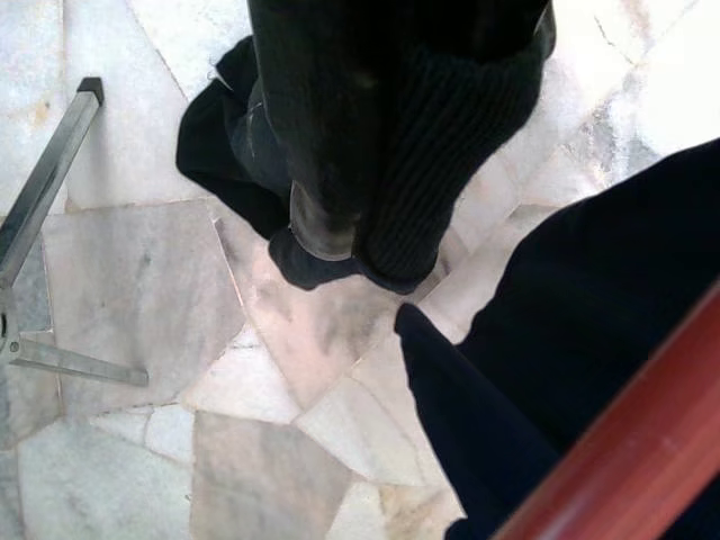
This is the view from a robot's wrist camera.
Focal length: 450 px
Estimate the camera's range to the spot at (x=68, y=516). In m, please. Approximately 0.682 m.
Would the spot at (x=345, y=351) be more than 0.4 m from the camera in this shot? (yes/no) Yes.
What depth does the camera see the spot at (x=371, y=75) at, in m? Its depth is about 0.068 m.
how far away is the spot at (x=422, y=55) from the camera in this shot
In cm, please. The depth is 6.3 cm.
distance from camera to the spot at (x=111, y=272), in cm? 60.6 cm, roughly.
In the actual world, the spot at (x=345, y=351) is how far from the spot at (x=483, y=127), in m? Around 0.603 m.
